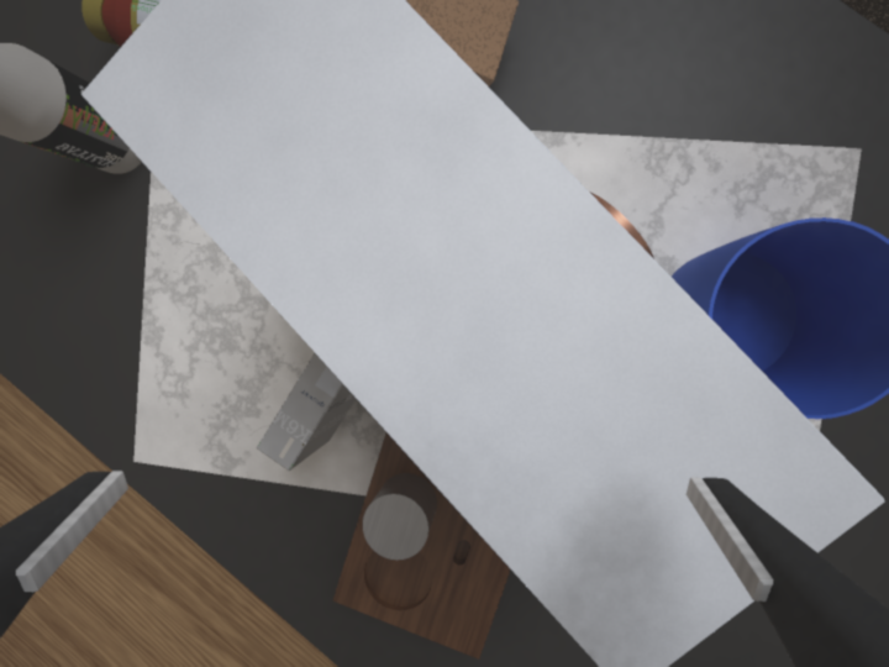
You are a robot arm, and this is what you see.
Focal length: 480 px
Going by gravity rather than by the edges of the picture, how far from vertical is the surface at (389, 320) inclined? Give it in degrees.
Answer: 90°
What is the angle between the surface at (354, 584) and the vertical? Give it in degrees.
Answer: 90°
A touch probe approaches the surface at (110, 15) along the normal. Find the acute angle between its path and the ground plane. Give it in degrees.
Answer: 55°
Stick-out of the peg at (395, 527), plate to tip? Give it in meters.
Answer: 0.035 metres
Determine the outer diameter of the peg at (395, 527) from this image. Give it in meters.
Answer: 0.038 metres
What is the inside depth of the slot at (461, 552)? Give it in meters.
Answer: 0.007 metres
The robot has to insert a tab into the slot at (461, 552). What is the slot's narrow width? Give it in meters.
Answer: 0.008 metres
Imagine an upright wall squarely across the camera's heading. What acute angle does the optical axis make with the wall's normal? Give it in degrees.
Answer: 82°
